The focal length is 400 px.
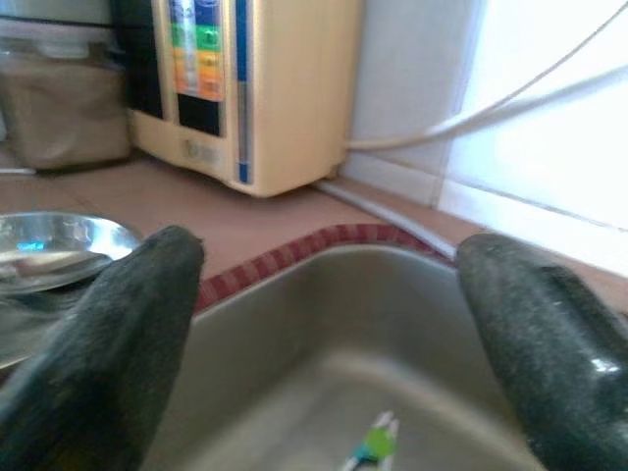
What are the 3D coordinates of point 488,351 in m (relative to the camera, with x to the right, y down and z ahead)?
(0.038, 0.027, 0.085)

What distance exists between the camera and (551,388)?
0.065 metres

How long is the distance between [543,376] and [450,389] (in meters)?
0.331

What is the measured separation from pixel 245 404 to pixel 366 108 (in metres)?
0.330

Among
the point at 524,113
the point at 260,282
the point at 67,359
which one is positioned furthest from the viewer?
the point at 524,113

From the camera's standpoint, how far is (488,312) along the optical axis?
82 millimetres

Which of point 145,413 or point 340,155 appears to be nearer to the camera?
point 145,413

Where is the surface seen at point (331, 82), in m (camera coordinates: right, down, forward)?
(0.017, -0.143, 0.383)

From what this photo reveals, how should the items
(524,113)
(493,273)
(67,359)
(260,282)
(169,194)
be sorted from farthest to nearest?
(169,194)
(524,113)
(260,282)
(493,273)
(67,359)

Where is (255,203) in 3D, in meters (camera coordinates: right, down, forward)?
(-0.059, -0.026, 0.398)

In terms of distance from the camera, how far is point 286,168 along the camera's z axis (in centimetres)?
37.0

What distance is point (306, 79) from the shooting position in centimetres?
35.2

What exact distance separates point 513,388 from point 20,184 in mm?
468

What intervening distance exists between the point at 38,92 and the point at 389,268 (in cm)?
37.8

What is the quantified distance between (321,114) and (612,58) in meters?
0.238

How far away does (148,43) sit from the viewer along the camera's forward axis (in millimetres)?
390

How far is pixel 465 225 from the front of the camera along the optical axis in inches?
15.63

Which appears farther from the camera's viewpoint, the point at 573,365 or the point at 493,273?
the point at 493,273

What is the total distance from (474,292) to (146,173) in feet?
1.422

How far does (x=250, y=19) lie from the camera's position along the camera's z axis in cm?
30.0

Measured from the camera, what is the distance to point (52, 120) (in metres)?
0.396

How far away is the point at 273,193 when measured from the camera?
36.9 cm

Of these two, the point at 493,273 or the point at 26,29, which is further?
the point at 26,29
